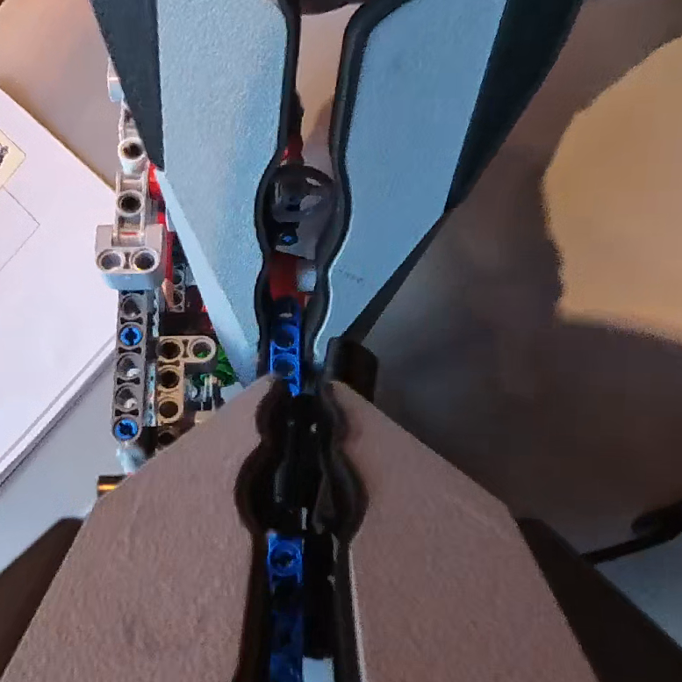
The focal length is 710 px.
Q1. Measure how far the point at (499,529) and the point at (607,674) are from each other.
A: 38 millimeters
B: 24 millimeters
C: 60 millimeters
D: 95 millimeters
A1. B

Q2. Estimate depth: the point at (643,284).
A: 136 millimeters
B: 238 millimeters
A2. B

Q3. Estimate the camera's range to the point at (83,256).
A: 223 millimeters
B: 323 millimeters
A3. B

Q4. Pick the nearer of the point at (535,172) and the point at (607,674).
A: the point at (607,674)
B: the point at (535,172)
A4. A

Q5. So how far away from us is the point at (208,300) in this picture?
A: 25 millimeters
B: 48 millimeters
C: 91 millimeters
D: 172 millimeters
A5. D

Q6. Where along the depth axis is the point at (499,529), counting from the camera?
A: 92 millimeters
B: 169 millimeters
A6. A

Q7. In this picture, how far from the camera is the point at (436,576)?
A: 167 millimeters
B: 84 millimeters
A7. B

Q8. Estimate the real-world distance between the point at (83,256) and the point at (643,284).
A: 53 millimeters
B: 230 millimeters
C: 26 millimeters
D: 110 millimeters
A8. B

